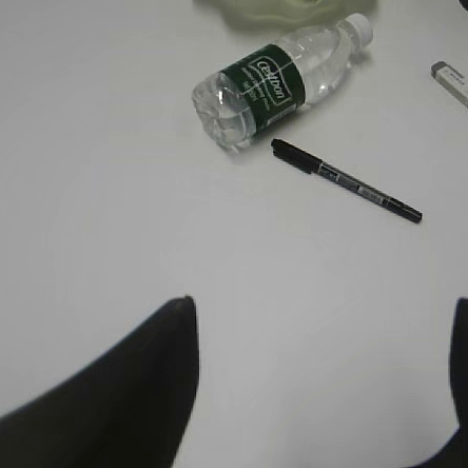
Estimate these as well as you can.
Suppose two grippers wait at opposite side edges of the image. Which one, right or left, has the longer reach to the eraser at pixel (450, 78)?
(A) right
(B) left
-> (B) left
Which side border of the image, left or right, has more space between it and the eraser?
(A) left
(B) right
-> (A) left
